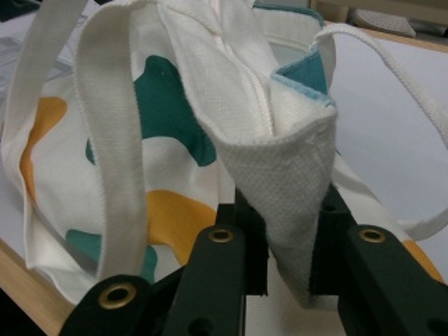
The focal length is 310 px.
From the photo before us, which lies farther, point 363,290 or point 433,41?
point 433,41

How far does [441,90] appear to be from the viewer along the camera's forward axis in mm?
332

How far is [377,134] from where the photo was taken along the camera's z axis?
286 millimetres

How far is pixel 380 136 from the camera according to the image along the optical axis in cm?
28.5

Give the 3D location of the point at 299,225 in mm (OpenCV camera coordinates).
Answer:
(19, 15, 76)

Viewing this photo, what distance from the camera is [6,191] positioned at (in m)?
0.27

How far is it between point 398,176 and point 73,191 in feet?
0.85

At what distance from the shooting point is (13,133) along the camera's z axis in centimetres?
25.8

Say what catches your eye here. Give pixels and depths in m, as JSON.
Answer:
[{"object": "bag", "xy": [284, 182], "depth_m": 0.070}]

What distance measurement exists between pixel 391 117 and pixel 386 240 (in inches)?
11.10

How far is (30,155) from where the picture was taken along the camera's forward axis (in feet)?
0.83

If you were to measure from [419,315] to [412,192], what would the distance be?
225 mm

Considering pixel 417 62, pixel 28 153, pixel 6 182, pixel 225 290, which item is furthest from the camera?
pixel 417 62

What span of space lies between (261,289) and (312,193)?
3.1 cm

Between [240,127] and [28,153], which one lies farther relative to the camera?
[28,153]

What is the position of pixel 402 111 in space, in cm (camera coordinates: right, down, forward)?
(19.2, -6.1, 31.0)

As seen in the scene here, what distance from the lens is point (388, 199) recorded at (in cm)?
23.2

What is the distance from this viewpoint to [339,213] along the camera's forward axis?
0.07m
